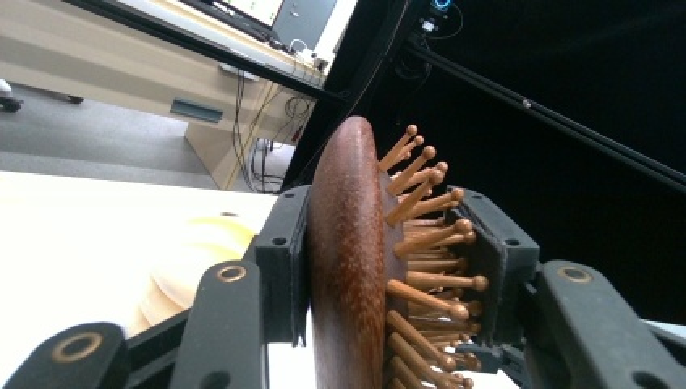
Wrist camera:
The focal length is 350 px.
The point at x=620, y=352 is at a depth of 5 centimetres.
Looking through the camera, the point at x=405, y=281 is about 9 centimetres away.
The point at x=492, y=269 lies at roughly 8 centimetres from the camera.
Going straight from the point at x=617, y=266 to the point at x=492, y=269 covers 122 centimetres.
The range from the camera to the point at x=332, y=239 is 8 centimetres.
